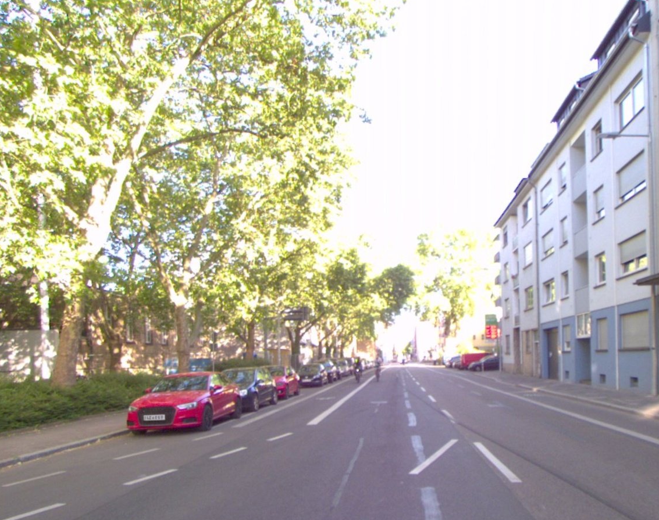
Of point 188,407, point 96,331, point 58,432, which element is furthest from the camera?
point 96,331

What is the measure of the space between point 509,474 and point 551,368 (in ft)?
83.7

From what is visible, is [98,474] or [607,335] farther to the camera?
[607,335]

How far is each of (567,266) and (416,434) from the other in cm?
1870

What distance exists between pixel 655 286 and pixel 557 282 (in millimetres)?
12550

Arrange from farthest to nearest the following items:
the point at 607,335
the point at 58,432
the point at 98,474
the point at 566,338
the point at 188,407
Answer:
1. the point at 566,338
2. the point at 607,335
3. the point at 58,432
4. the point at 188,407
5. the point at 98,474

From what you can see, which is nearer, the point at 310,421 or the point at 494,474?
the point at 494,474

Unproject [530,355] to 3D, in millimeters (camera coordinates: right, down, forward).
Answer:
(13509, 6280, 33266)

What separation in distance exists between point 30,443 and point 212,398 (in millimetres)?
3857

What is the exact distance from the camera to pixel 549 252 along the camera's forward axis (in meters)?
31.0

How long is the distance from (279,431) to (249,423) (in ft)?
7.49

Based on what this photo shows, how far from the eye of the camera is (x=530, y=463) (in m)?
7.41

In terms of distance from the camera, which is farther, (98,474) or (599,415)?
(599,415)

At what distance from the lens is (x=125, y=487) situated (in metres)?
7.41

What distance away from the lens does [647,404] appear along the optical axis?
14.6 m

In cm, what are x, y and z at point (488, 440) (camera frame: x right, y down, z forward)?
(322, 357, 980)

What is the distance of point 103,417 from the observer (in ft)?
51.6

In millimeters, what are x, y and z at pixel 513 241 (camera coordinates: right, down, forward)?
(14125, -1313, 39520)

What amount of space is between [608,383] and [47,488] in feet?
65.8

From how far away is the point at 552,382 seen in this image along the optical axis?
27009mm

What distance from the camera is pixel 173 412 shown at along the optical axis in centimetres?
1184

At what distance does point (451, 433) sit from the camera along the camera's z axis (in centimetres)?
1072

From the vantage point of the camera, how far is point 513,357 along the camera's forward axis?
126 ft
